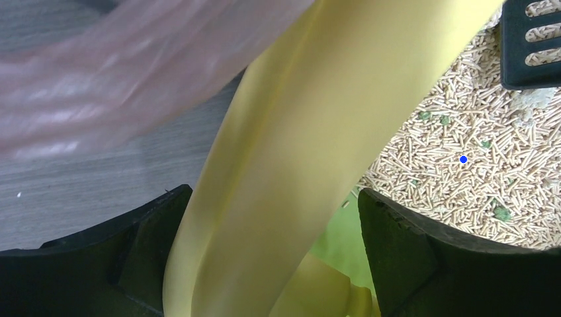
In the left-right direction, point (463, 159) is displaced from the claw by 4.3 inches to the right.
